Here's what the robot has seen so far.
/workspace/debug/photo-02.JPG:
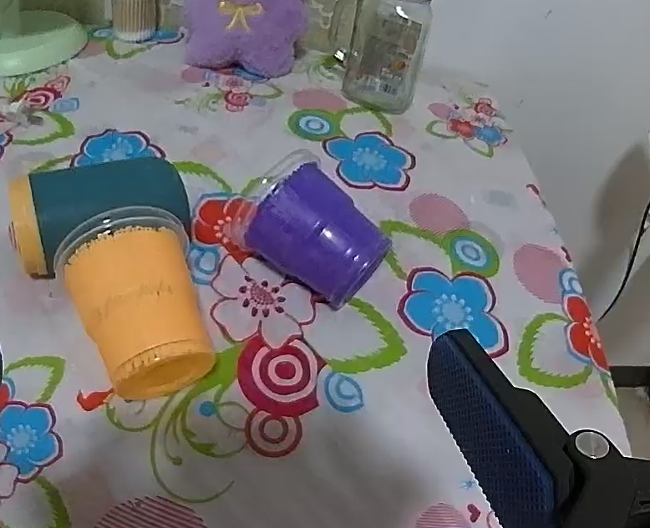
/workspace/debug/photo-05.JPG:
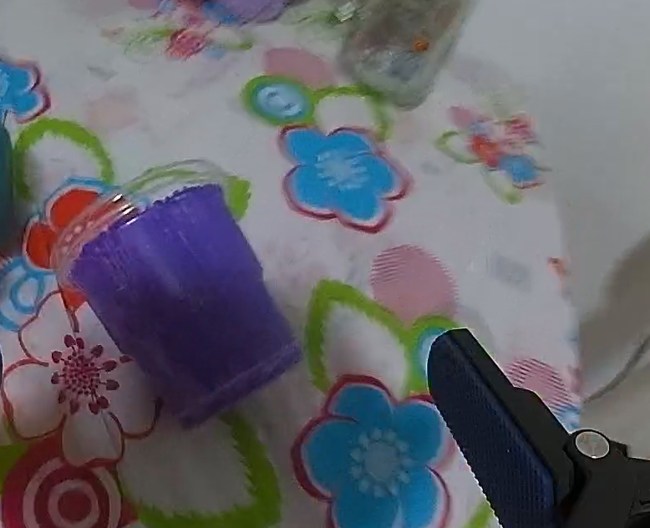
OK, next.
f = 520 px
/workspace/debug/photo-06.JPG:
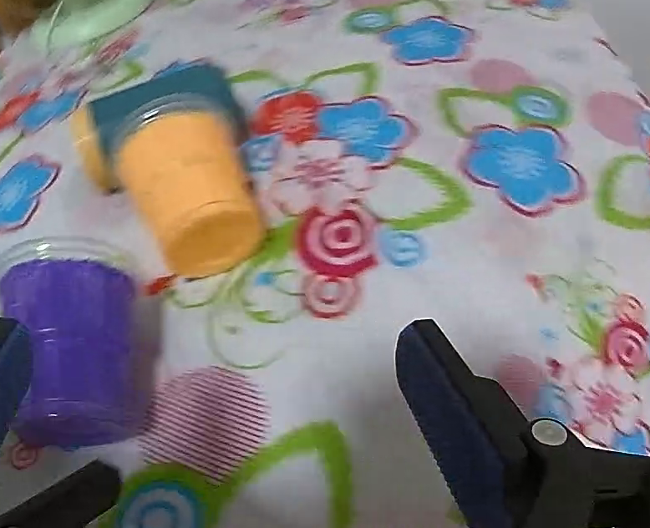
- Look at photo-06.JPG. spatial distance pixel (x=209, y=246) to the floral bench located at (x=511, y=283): 15.6 centimetres
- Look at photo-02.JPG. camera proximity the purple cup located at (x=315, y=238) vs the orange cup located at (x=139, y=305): the orange cup
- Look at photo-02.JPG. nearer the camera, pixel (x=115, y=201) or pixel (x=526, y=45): pixel (x=115, y=201)
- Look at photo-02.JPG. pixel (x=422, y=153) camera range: 47.9 centimetres
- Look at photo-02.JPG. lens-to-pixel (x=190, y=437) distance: 24.8 centimetres
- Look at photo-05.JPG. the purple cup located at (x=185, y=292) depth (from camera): 16.4 centimetres
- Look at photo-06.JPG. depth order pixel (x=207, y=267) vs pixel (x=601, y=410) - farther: pixel (x=207, y=267)
